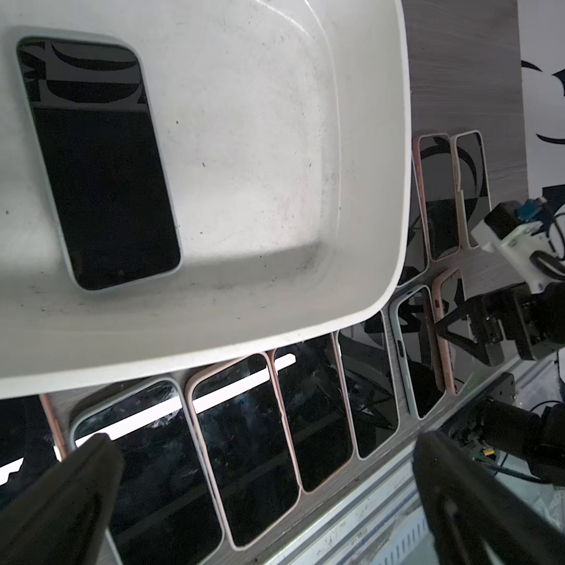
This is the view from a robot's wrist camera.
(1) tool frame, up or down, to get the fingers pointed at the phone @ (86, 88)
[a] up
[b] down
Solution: a
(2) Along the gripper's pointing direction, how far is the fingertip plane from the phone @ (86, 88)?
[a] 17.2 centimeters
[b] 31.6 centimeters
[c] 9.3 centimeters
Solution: a
